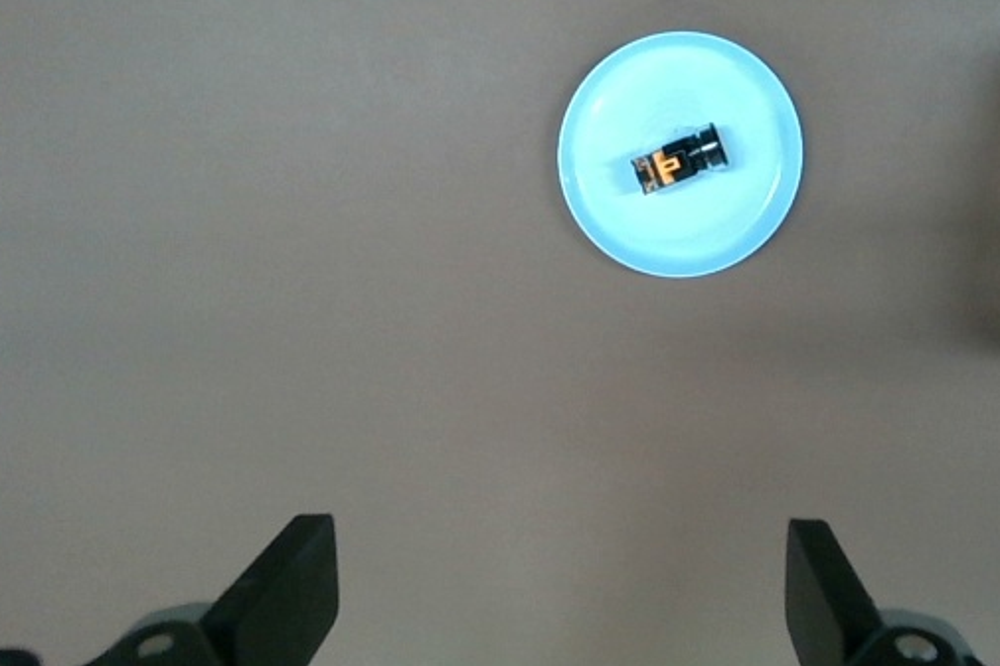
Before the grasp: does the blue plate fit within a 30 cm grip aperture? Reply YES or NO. YES
